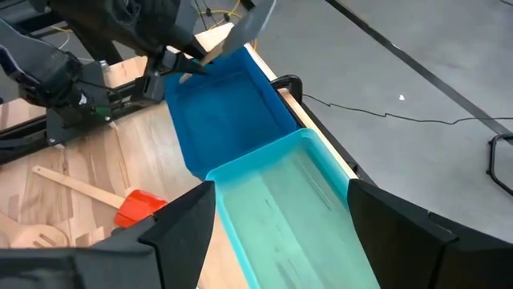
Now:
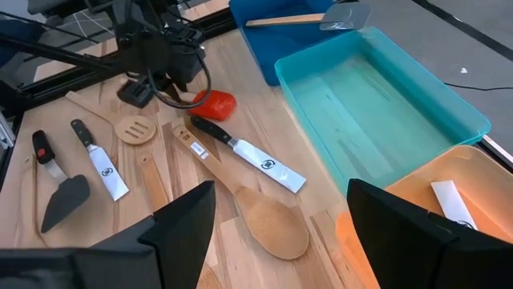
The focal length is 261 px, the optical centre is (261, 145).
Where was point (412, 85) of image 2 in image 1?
hidden
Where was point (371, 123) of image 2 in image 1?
[312, 239]
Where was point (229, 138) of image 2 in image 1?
hidden
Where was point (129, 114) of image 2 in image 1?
[33, 221]
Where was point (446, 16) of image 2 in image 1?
[384, 42]
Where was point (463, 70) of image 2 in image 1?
[401, 97]
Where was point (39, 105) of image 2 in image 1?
out of view
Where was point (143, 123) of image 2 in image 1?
[51, 236]
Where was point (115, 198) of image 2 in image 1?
out of view
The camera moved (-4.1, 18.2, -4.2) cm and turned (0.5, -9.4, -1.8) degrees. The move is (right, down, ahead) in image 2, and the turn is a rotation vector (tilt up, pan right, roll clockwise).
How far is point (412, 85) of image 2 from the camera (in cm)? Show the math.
In image 1: hidden, so can't triangulate
Estimated depth ≈ 39.6 cm
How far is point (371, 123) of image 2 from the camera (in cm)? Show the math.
In image 1: (312, 239)
Lens distortion: small
With the camera's turn undone = (312, 239) rotated by (-0.5, 9.4, 1.8) degrees = (355, 248)
Disparity in y = 248 − 123 = 125 px
Pixels from centre = 248 − 145 = 103 px
Depth = (focal length × move down − pixels from centre × move ahead) ÷ disparity = (261 × 18.2 − 103 × (-4.2)) ÷ 125 = (4750.2 − (-432.6)) ÷ 125 = 5182.8 ÷ 125 = 41.5 cm
